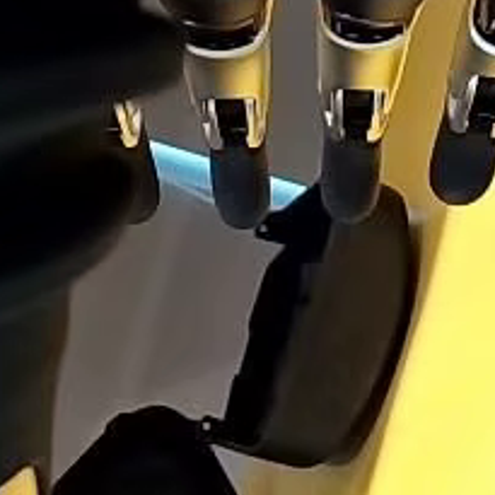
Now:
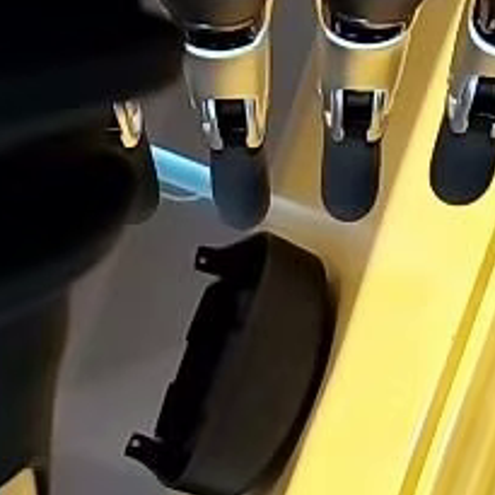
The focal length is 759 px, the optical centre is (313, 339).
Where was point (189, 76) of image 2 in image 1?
on the gripper
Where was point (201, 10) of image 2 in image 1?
on the gripper
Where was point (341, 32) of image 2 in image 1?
on the gripper
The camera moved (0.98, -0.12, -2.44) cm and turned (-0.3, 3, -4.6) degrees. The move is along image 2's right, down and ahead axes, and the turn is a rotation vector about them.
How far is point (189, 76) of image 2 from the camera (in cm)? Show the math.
In image 1: it moves with the camera, so can't triangulate
Estimated depth ~ 14.8 cm
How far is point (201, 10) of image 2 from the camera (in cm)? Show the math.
In image 1: it moves with the camera, so can't triangulate
Estimated depth ~ 13.0 cm
